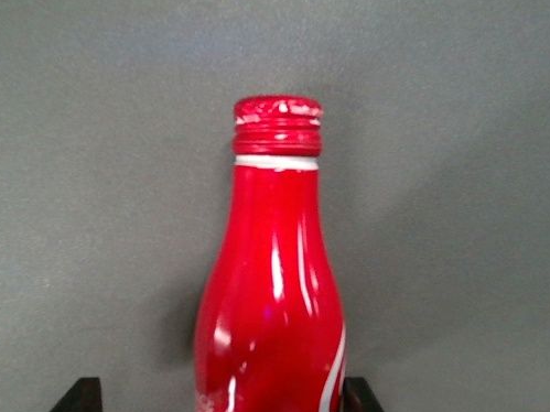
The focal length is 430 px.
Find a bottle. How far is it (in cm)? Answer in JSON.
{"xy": [269, 331], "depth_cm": 12.2}
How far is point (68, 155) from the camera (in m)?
0.159
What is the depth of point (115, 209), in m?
0.163
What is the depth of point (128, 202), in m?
0.162
